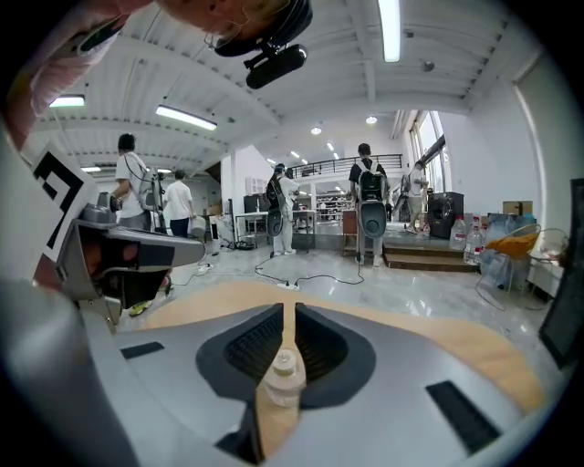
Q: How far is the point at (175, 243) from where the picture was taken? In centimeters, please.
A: 10.7 centimeters.
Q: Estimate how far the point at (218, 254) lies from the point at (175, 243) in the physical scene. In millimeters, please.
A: 2745 millimeters.
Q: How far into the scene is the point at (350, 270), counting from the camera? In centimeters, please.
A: 156.8 centimeters.
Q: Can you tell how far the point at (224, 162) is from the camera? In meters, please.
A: 3.580 meters.
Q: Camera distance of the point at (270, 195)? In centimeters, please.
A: 210.0 centimeters.
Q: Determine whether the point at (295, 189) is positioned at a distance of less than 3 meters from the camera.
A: Yes.
